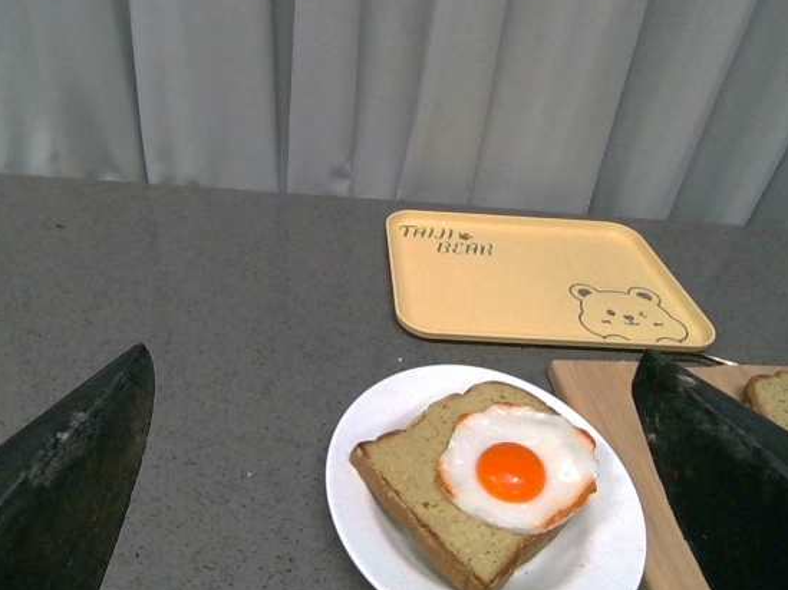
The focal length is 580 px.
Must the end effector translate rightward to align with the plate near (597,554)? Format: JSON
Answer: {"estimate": true}
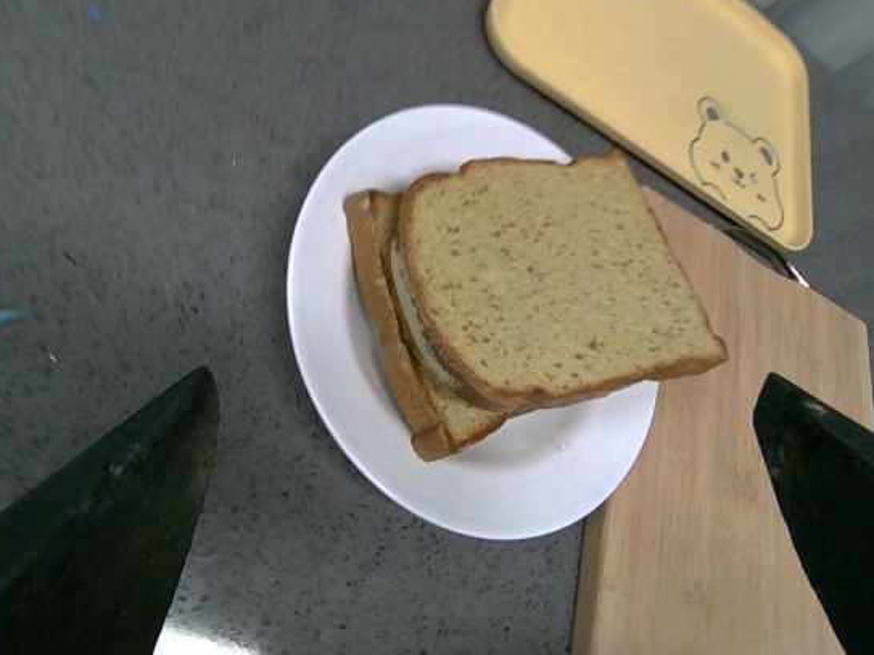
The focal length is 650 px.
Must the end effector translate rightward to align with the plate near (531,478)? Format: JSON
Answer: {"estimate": true}
